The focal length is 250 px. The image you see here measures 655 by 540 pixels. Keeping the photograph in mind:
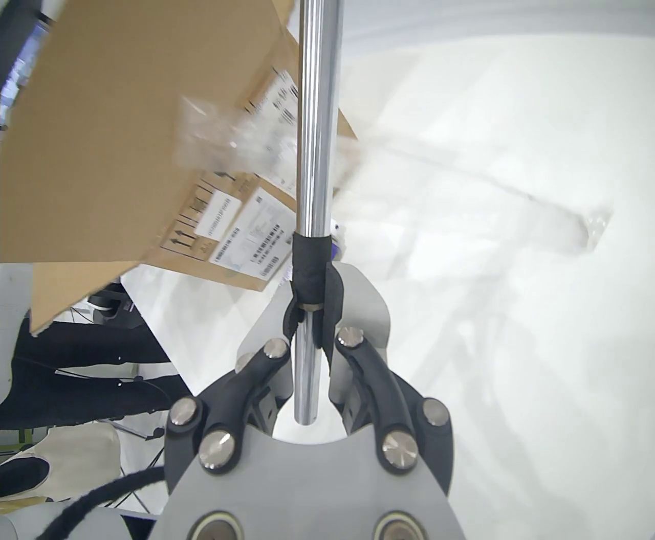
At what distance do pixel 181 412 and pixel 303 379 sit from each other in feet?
0.245

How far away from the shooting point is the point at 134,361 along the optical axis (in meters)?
0.959

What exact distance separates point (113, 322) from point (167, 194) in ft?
5.676

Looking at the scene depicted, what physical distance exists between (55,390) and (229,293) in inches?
29.77

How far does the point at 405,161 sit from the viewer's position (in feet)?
0.917

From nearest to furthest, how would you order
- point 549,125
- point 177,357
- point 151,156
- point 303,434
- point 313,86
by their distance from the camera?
point 313,86, point 151,156, point 549,125, point 303,434, point 177,357

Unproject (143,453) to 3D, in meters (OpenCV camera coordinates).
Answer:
(-1.023, 1.035, 1.373)

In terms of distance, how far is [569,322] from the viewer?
0.575 feet

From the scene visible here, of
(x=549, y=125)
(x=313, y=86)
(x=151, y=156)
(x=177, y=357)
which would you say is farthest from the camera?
(x=177, y=357)

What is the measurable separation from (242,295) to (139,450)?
5.457 ft

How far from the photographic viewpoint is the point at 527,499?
0.166 m

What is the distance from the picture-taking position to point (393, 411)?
0.064m

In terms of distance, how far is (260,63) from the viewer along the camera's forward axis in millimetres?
191

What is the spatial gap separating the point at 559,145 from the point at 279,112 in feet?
0.832

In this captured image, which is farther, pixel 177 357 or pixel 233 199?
pixel 177 357

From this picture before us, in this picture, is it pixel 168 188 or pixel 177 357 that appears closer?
pixel 168 188

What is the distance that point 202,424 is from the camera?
6.6 cm

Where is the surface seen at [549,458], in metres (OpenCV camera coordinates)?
(0.167, 0.134, 0.165)

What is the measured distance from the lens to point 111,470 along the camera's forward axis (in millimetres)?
1073

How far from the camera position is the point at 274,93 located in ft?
0.692

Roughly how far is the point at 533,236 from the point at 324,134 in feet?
0.686

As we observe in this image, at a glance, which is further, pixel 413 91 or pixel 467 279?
pixel 413 91

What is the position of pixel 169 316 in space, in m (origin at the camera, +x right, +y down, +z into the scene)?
(-0.304, 0.088, 0.493)
